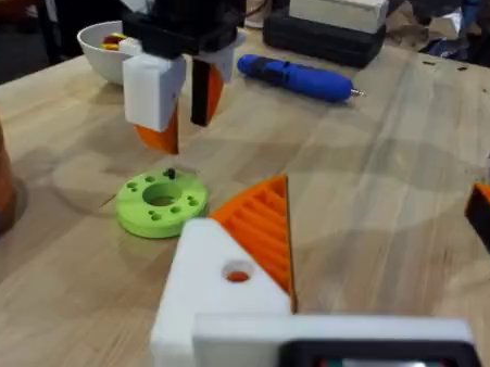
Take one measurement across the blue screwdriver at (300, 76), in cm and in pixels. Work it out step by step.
True size ~ 4.4 cm
Endpoints: (296, 91), (304, 65)
Size in pixels = sqrt((304 - 296)**2 + (91 - 65)**2) = 27 px
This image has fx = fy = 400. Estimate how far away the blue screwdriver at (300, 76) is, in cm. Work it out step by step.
Distance = focal length * true size / size in pixels = 400 * 4.4 / 27 = 65.2 cm
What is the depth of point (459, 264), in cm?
38.8
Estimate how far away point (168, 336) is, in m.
0.112
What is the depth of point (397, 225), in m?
0.425
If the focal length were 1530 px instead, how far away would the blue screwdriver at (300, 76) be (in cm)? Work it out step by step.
Distance = focal length * true size / size in pixels = 1530 * 4.4 / 27 = 249.3 cm
